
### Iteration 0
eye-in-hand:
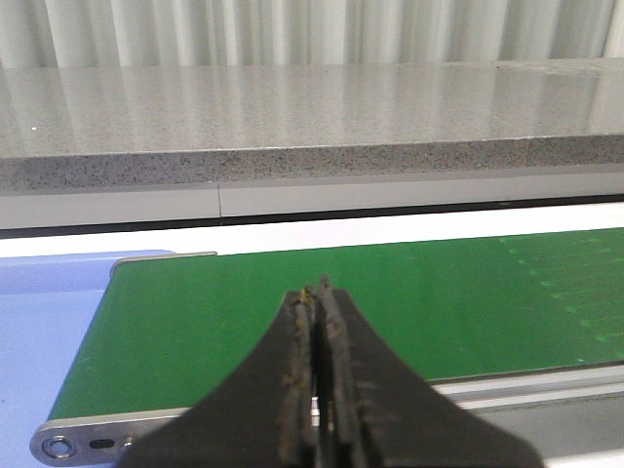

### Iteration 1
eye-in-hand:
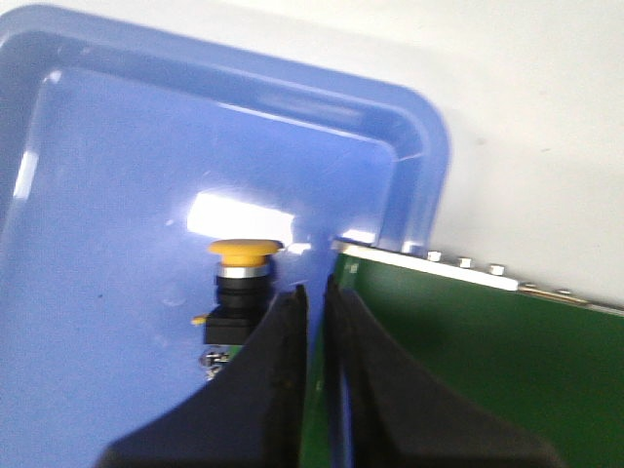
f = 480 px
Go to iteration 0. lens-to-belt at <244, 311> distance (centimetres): 31.4
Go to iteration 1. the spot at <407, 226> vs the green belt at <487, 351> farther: spot at <407, 226>
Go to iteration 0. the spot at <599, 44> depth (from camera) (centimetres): 112.7
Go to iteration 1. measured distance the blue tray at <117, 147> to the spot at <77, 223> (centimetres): 5.1
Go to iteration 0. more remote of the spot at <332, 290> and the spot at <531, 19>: spot at <531, 19>
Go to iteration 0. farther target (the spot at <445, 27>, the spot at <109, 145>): spot at <445, 27>
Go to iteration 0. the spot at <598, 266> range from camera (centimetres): 35.9
